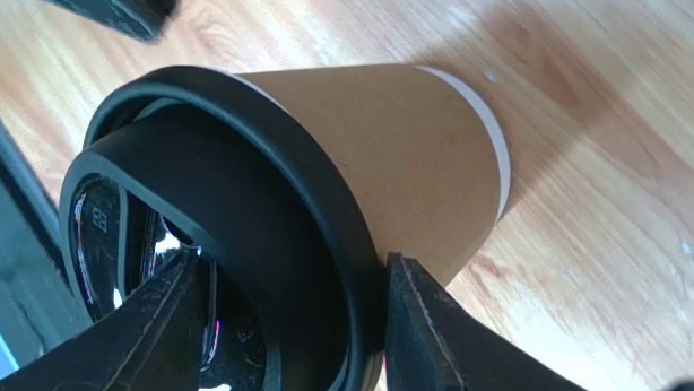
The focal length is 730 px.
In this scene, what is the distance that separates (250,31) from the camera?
27.1cm

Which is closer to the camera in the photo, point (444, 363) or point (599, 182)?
point (444, 363)

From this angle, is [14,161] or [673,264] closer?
[673,264]

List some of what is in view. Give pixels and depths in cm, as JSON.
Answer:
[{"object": "cup wall", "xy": [409, 149], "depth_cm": 16.7}]

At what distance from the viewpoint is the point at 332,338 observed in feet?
0.46

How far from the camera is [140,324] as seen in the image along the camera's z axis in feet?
0.33

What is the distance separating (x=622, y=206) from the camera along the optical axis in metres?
0.20

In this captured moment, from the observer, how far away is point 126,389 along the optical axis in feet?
0.26

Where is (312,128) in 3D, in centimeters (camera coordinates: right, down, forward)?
(-0.7, -1.3, 14.2)

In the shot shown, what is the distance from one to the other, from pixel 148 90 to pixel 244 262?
0.145 ft

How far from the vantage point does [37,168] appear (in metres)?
0.41

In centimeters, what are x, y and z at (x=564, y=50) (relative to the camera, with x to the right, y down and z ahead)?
(5.7, -3.9, 19.9)

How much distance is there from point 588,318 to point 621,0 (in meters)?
0.09

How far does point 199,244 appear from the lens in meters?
0.13

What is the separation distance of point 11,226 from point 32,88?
0.11 meters

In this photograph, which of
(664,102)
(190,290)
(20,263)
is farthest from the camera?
(20,263)

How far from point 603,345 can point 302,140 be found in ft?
0.42

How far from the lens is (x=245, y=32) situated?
27.1cm
